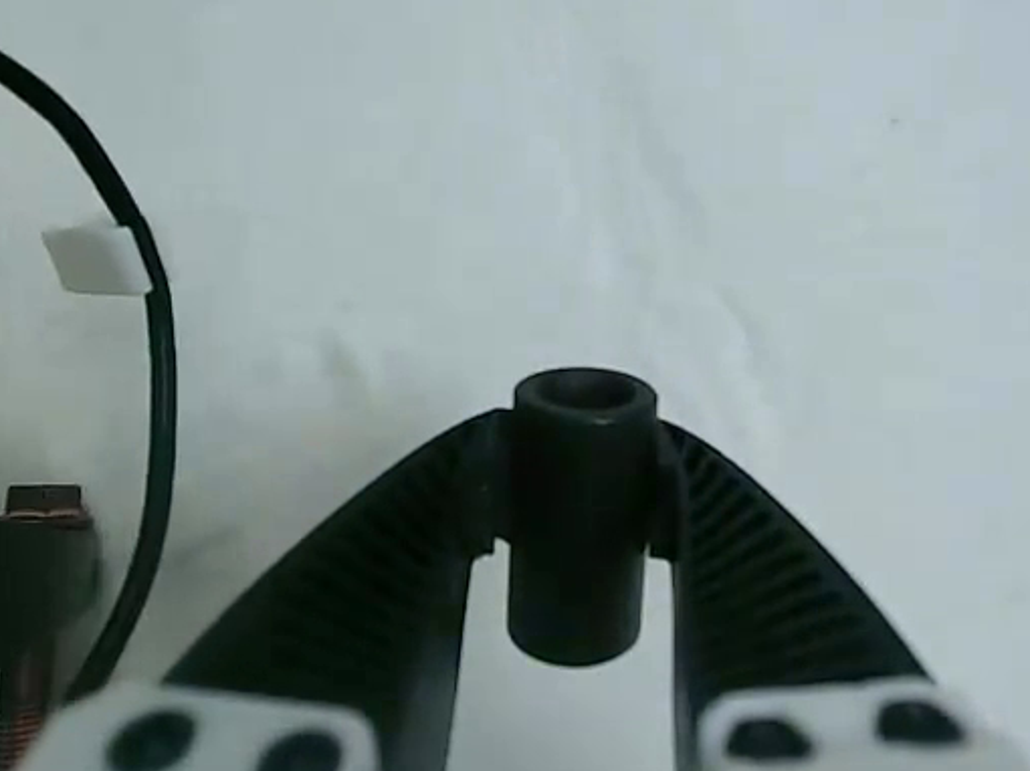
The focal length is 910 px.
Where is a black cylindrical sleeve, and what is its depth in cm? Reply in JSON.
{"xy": [582, 537], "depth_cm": 12.2}
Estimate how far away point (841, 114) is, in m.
0.202
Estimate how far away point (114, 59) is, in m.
0.230
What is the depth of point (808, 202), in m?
0.198
